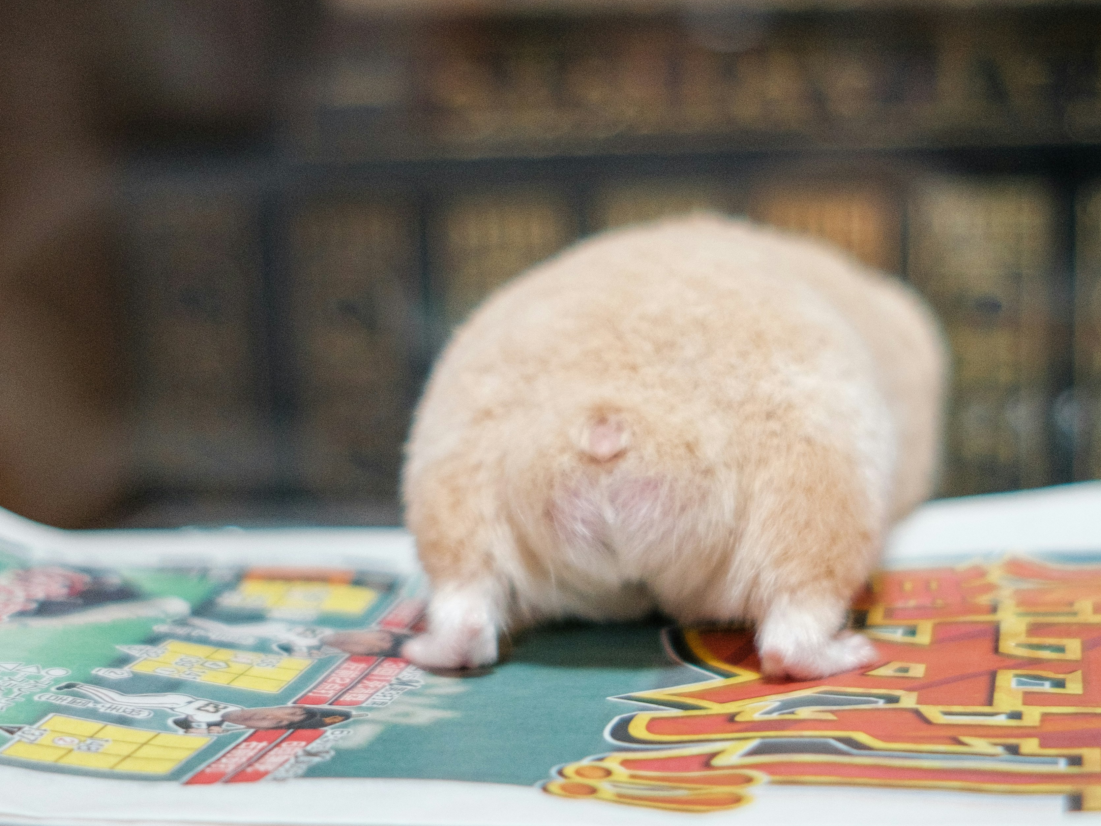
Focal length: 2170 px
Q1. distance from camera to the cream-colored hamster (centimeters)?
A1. That's 26.2 centimetres.

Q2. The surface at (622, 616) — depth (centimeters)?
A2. It's 29.3 centimetres away.

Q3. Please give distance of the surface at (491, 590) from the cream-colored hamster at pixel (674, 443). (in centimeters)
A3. ~3.2 centimetres

